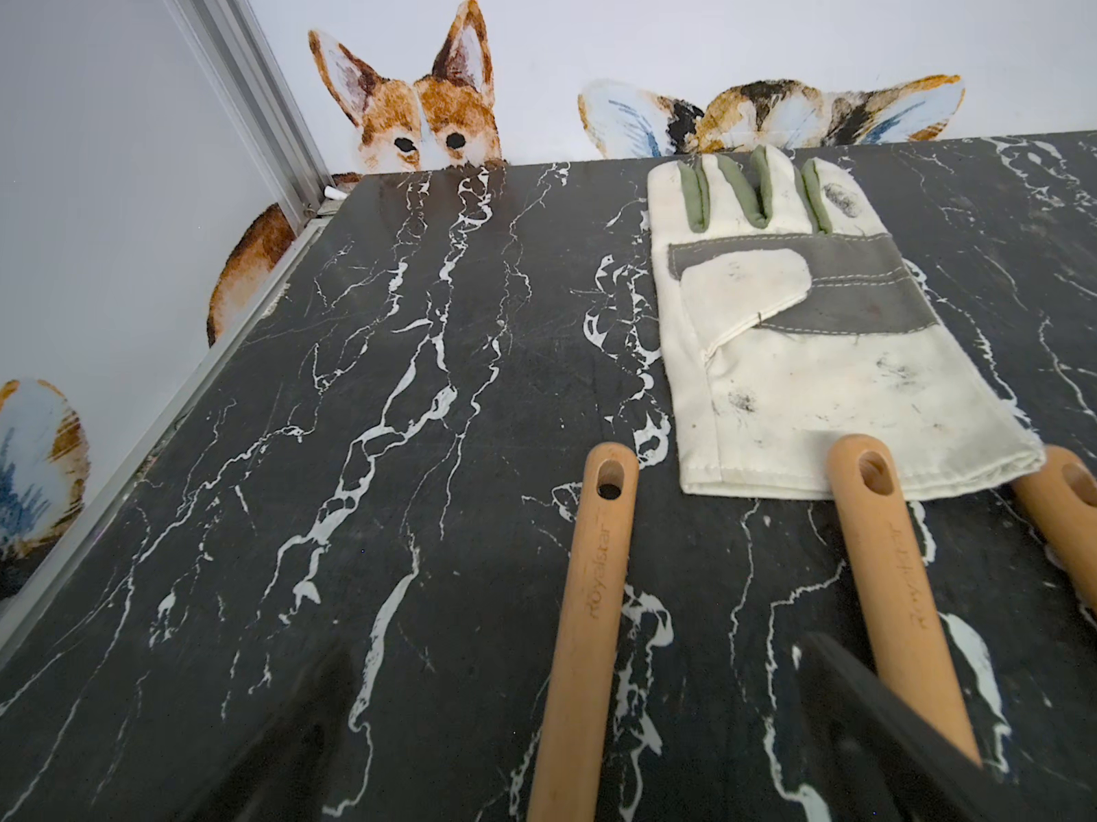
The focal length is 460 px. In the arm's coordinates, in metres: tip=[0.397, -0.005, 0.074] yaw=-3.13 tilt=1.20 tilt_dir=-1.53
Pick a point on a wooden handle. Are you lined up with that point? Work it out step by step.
Wooden handle: pixel (567, 772)
Spot straight below the gripper: (591, 708)
Gap right in the picture ≈ -0.007 m
Gap up in the picture ≈ -0.013 m
Picture right, in the arm's axes = (cos(yaw), sin(yaw)) = (cos(-3.13), sin(-3.13)) = (-1.000, -0.012)
Picture up, in the arm's axes = (-sin(yaw), cos(yaw)) = (0.012, -1.000)
Move = gap right × picture right + gap up × picture up = -0.007 × (-1.000, -0.012) + (-0.013) × (0.012, -1.000) = (0.007, 0.013) m
Goal = tip + move = (0.397, -0.005) + (0.007, 0.013) = (0.404, 0.008) m
Length of the move = √(0.007² + 0.013²) = 0.015 m
Lined up (within 0.02 m)? 0.015 < 0.02, so yes
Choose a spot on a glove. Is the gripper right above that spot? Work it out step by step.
Glove: pixel (809, 349)
Spot straight below the gripper: (591, 708)
Gap right in the picture ≈ 0.105 m
Gap up in the picture ≈ 0.133 m
Picture right, in the arm's axes = (cos(yaw), sin(yaw)) = (cos(-3.13), sin(-3.13)) = (-1.000, -0.012)
Picture up, in the arm's axes = (-sin(yaw), cos(yaw)) = (0.012, -1.000)
Move = gap right × picture right + gap up × picture up = 0.105 × (-1.000, -0.012) + 0.133 × (0.012, -1.000) = (-0.103, -0.134) m
Goal = tip + move = (0.397, -0.005) + (-0.103, -0.134) = (0.294, -0.139) m
Length of the move = √((-0.103)² + (-0.134)²) = 0.169 m
Lined up (within 0.02 m)? 0.169 ≥ 0.02, so no
